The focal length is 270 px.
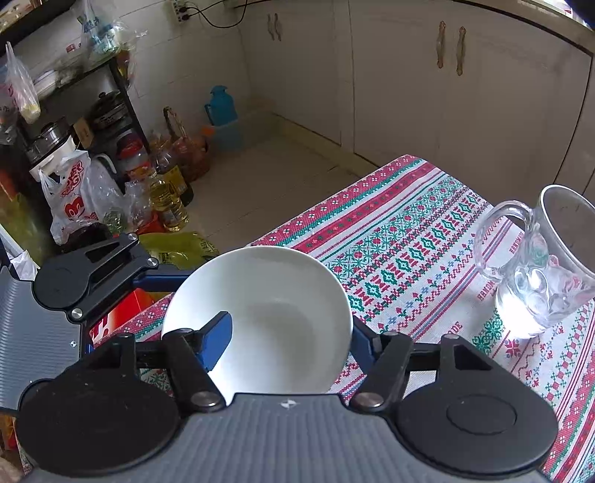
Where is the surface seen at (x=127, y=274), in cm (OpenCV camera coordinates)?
(-10.0, 1.1, 15.2)

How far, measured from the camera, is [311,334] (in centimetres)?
14.5

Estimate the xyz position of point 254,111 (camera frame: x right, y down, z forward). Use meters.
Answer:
(-0.173, -0.761, 1.316)

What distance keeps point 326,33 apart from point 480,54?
57.4cm

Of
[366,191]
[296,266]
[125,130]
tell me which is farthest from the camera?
[125,130]

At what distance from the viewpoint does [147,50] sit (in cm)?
96.4

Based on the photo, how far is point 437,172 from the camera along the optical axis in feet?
0.906

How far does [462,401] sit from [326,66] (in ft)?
3.700

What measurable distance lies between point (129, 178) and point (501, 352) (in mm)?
1365

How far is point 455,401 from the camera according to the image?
1.97 inches

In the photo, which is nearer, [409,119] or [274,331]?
[274,331]

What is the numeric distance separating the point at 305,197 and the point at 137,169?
0.768 m

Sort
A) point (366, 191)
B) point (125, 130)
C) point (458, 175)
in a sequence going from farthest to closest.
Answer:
point (125, 130)
point (458, 175)
point (366, 191)

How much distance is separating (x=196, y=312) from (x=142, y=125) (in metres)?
1.444

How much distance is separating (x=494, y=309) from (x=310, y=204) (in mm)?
950

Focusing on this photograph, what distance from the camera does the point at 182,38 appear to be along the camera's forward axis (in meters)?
1.014

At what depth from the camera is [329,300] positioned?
14.1 centimetres

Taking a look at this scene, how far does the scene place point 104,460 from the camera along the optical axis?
1.26 inches

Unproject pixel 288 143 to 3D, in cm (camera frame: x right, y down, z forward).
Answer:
(0.1, -58.5, 137.2)

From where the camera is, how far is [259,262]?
161 millimetres

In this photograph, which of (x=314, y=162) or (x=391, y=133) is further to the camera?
(x=314, y=162)

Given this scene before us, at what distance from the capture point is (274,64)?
3.642 ft
